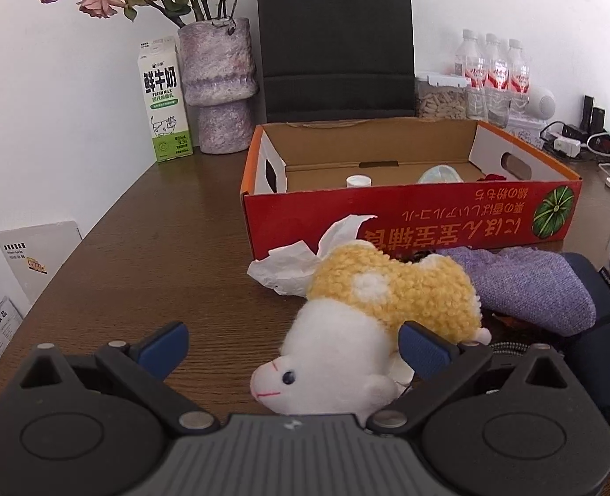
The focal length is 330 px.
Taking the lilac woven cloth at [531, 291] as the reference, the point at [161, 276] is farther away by 0.10 metres.
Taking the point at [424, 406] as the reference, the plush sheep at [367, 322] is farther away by 0.09 metres.
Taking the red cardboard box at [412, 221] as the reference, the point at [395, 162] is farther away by 0.20 metres.
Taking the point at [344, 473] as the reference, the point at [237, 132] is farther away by 0.50 metres.
